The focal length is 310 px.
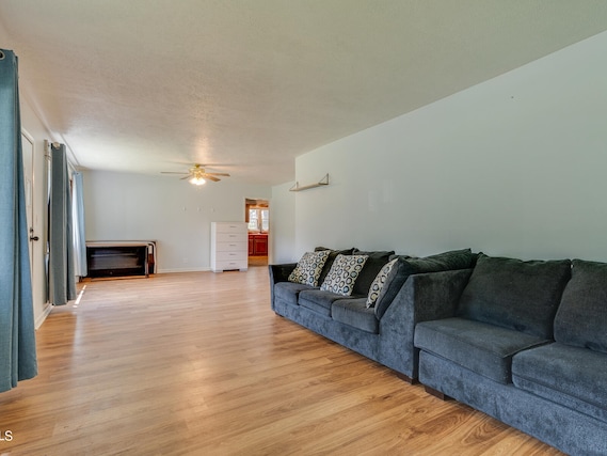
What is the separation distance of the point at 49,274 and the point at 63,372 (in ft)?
7.09

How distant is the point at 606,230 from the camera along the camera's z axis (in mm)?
2107

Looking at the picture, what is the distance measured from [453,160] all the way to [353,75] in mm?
1271

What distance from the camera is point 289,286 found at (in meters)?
3.78

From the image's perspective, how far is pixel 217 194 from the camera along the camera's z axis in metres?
8.56

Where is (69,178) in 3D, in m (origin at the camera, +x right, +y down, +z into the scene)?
(-3.89, -0.82, 5.14)

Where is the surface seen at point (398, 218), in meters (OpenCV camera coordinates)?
(1.08, -0.11, 3.59)

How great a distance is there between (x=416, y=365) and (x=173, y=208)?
724 cm

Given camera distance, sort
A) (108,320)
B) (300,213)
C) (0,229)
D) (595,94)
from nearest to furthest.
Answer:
(0,229)
(595,94)
(108,320)
(300,213)

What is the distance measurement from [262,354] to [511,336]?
6.29ft

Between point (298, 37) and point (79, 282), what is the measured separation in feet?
22.3

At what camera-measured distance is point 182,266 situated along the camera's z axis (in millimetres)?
8107

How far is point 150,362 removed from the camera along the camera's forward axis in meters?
2.62

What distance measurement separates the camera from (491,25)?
200 cm

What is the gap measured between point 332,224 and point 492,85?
2552 mm

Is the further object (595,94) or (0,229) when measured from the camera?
(595,94)

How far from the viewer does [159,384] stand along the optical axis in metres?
2.25

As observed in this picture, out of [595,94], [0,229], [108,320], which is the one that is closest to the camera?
[0,229]

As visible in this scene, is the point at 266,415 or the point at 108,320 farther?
the point at 108,320

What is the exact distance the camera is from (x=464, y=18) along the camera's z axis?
1939mm

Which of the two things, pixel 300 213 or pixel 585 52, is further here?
pixel 300 213

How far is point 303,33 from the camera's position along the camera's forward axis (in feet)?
6.81

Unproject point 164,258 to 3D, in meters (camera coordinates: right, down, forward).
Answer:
(-3.52, 0.78, 7.87)
